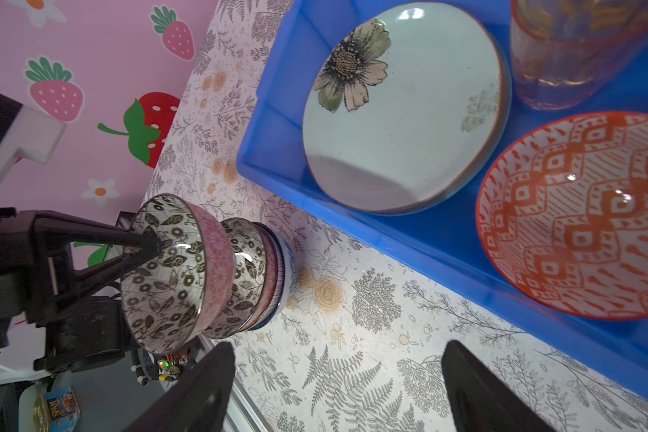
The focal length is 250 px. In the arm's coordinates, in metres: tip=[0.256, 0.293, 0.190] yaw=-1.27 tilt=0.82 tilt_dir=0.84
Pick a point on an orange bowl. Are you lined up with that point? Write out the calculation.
Orange bowl: at (593, 214)
Where the gripper would land if it went straight down: (422, 303)
Error right in the picture: about 0.131 m
Error up in the picture: about 0.067 m
Picture right, in the arm's axes = (cos(yaw), sin(yaw)) = (cos(-1.27), sin(-1.27)) = (0.296, -0.955)
Picture up, in the arm's axes = (-sin(yaw), cos(yaw)) = (0.955, 0.296)
Move = error right * picture right + error up * picture up = 0.131 * (0.296, -0.955) + 0.067 * (0.955, 0.296) = (0.103, -0.105) m
Goal = tip + move = (0.256, 0.293) + (0.103, -0.105) = (0.359, 0.188) m
Distance to move = sqrt(0.103^2 + (-0.105)^2) = 0.147 m
Lined up (within 0.02 m)? 0.147 >= 0.02, so no
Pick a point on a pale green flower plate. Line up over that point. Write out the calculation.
Pale green flower plate: at (402, 114)
Where the gripper would land if it went straight down: (422, 303)
Error right in the picture: about 0.001 m
Error up in the picture: about 0.175 m
Picture right, in the arm's axes = (cos(yaw), sin(yaw)) = (cos(-1.27), sin(-1.27)) = (0.296, -0.955)
Picture up, in the arm's axes = (-sin(yaw), cos(yaw)) = (0.955, 0.296)
Move = error right * picture right + error up * picture up = 0.001 * (0.296, -0.955) + 0.175 * (0.955, 0.296) = (0.167, 0.051) m
Goal = tip + move = (0.256, 0.293) + (0.167, 0.051) = (0.423, 0.344) m
Distance to move = sqrt(0.167^2 + 0.051^2) = 0.175 m
Lined up before moving (within 0.02 m)? 0.175 >= 0.02, so no
